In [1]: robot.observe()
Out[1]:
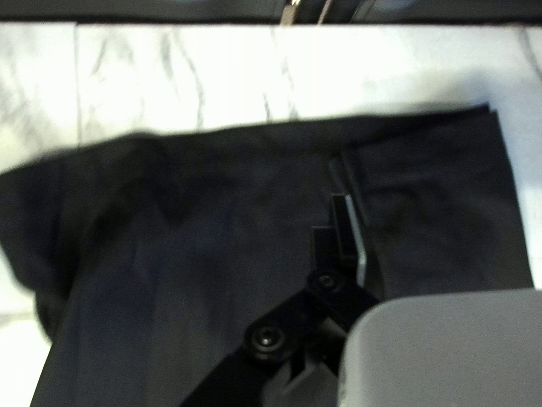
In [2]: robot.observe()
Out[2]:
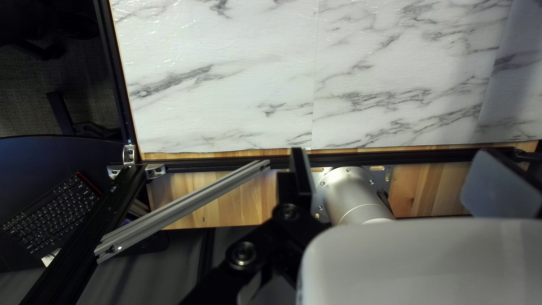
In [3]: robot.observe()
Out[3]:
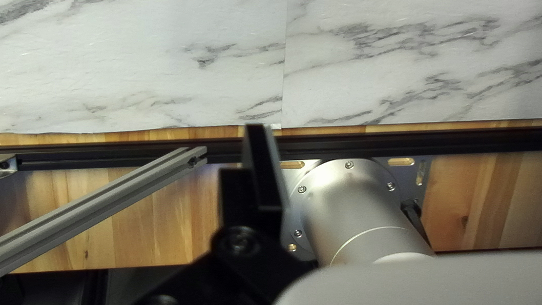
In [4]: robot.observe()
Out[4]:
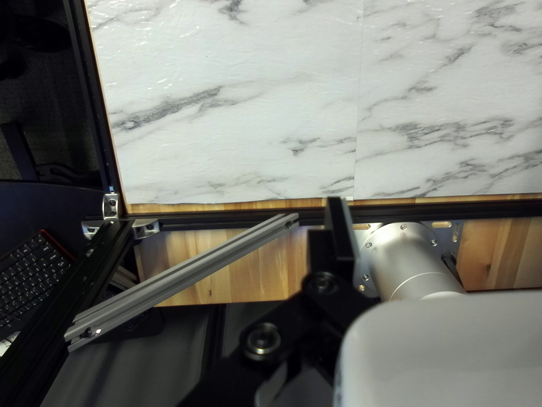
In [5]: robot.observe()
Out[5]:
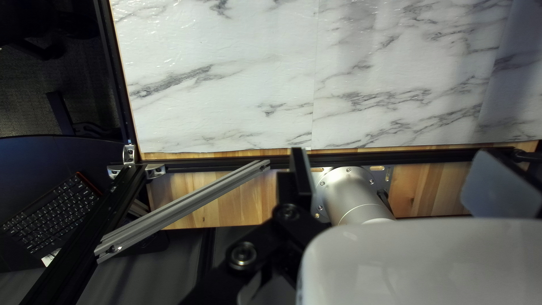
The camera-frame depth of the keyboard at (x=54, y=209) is 76.4 cm.
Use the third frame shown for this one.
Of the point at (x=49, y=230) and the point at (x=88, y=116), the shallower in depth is the point at (x=49, y=230).
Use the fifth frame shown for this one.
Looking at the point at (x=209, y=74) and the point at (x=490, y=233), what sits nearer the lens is the point at (x=490, y=233).
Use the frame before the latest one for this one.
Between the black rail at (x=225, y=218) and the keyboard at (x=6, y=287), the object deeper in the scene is the keyboard.
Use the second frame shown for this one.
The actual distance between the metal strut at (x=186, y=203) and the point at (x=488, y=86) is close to 54.9 cm.
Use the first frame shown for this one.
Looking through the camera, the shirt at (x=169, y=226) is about 21.6 cm away.
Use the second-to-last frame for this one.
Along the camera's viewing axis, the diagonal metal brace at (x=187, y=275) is 42.0 cm out.
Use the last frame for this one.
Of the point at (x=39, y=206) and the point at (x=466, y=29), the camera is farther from the point at (x=39, y=206).
